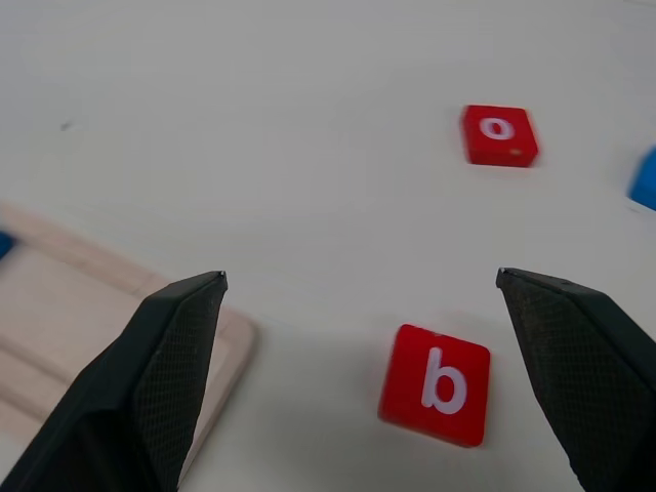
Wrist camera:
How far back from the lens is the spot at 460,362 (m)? 0.131 m
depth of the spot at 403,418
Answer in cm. 12.3 cm
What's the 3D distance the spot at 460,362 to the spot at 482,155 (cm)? 10.0 cm
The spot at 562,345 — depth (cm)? 7.7 cm
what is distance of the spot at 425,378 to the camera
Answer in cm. 12.8 cm
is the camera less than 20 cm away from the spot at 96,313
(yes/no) yes
